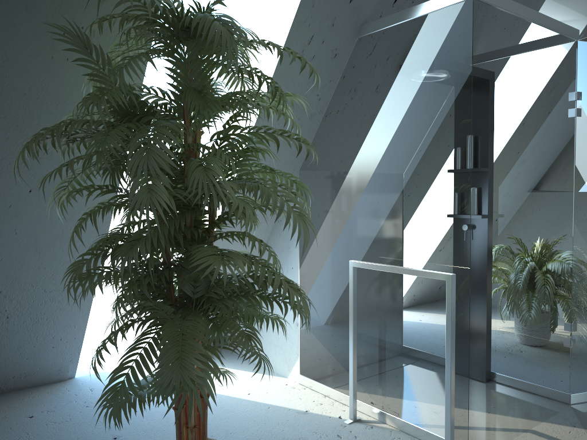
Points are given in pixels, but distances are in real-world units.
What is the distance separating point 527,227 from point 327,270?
1239mm

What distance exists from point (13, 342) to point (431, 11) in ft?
9.34

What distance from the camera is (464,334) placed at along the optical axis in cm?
229

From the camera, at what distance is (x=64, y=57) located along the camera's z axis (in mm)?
2055

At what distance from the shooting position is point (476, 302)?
3296 millimetres

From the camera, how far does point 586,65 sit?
2629 mm

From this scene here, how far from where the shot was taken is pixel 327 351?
3.03 m

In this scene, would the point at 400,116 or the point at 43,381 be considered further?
the point at 43,381

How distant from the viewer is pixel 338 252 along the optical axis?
2.93m

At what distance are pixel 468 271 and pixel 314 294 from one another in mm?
1090

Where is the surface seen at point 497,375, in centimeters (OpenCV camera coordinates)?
(131, 100, 326)

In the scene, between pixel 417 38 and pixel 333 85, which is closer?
pixel 417 38

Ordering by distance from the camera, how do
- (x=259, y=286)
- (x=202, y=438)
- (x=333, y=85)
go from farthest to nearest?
(x=333, y=85) → (x=202, y=438) → (x=259, y=286)

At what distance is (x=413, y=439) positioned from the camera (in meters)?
2.50

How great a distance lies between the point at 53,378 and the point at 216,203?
8.31ft

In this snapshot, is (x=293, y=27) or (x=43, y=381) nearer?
(x=293, y=27)

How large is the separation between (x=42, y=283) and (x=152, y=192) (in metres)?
1.70

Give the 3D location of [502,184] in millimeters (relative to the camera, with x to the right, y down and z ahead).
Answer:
(1312, -221, 3191)

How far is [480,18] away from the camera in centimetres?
316

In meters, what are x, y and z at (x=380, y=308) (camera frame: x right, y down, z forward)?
(0.46, 0.47, 2.69)

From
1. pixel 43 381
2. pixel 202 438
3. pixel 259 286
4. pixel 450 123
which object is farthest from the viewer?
pixel 43 381

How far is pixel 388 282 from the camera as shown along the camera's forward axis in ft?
8.64

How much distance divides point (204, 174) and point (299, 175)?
1.79m
